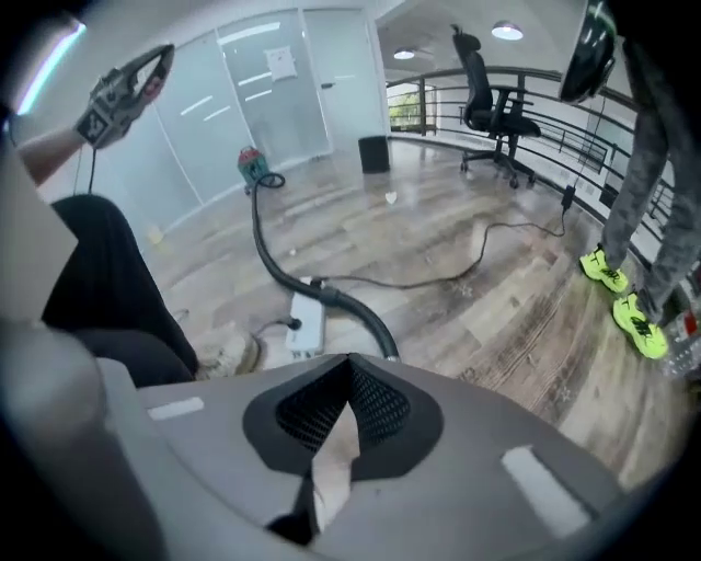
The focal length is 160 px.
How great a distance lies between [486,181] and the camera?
815mm

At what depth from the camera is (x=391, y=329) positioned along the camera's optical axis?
0.386 meters

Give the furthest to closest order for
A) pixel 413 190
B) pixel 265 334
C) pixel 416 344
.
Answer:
pixel 413 190, pixel 265 334, pixel 416 344

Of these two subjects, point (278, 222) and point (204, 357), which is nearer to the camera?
point (204, 357)

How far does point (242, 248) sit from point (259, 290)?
0.382m

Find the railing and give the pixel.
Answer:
(433, 78)

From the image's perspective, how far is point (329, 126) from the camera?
6.493 feet

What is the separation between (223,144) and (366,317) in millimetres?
2826

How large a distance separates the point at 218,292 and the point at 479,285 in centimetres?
95.1

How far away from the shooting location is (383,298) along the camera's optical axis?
445mm

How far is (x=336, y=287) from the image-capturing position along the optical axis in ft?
1.633

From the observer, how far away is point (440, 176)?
36.72 inches

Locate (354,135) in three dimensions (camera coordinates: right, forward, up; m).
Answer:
(0.073, 2.189, 2.237)

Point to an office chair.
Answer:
[493,110]

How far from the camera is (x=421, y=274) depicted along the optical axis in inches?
18.67

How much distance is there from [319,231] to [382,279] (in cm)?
39.4

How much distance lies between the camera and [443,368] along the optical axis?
0.301 m

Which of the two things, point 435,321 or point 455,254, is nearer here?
point 435,321

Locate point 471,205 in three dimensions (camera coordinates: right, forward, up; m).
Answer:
(0.598, 0.671, 0.341)

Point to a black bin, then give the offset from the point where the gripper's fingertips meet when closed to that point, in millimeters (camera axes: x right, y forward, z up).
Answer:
(375,153), offset (191, 933, 932)
